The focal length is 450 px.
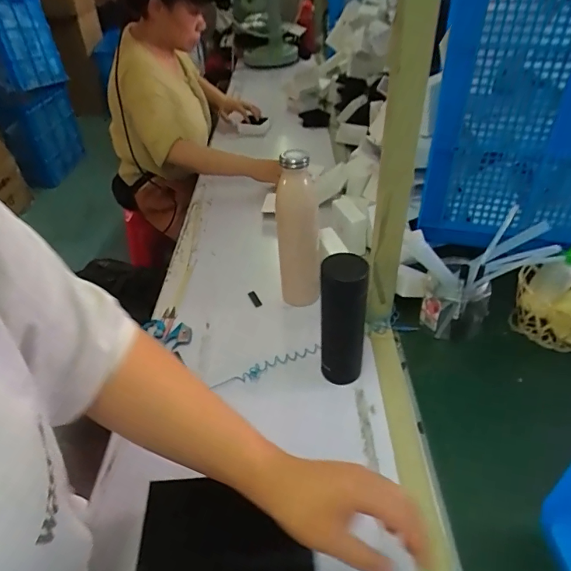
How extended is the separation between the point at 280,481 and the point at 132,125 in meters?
1.20

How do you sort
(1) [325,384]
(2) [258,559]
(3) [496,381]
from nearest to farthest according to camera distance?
(2) [258,559] < (1) [325,384] < (3) [496,381]

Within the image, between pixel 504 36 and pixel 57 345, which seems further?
pixel 504 36

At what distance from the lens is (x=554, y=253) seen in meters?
0.67

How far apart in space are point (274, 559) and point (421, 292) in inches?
21.03

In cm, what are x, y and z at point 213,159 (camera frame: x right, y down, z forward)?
(-20.4, -35.8, 126.1)

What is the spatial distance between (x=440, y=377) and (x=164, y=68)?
111.1cm

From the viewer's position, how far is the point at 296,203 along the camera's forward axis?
0.73 meters

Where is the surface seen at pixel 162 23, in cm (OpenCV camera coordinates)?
(-32.8, -70.0, 119.2)

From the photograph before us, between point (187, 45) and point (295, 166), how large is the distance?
2.658 feet

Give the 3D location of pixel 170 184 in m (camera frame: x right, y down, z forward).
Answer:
(-0.358, -0.314, 1.391)

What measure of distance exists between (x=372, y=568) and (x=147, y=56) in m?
1.29

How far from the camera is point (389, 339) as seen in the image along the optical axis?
30.49 inches

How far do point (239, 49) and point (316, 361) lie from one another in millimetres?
1842

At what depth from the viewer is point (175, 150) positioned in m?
1.28

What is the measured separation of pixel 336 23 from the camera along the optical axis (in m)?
1.72

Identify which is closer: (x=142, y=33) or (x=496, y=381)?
(x=496, y=381)

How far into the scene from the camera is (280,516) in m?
0.35

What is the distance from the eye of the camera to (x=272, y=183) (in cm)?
118.4

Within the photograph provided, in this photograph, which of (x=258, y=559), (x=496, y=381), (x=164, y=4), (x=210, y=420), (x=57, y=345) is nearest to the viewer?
(x=57, y=345)

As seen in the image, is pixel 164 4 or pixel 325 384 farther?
pixel 164 4

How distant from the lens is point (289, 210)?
29.42 inches

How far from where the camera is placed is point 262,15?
2.11m
